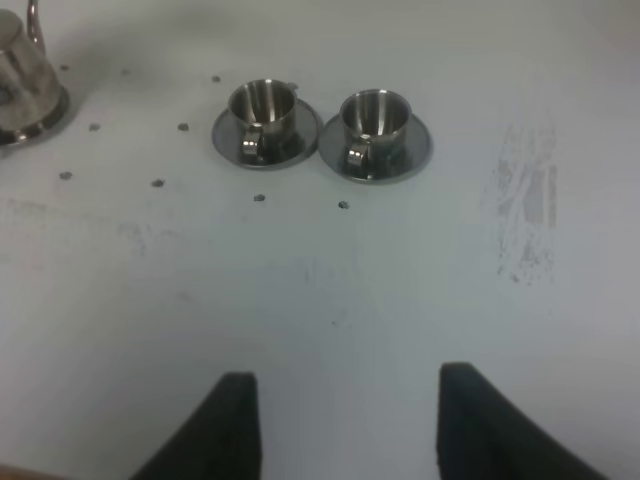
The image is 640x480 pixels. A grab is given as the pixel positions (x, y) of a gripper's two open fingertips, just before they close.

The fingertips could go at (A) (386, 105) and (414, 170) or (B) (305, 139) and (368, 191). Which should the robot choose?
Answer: A

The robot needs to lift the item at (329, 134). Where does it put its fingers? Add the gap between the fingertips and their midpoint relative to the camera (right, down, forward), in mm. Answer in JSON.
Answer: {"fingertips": [[317, 143], [423, 144]], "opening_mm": 89, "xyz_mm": [40, -82, 510]}

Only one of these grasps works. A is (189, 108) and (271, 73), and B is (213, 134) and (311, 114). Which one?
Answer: B

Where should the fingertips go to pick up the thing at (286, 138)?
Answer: [[210, 122], [311, 118]]

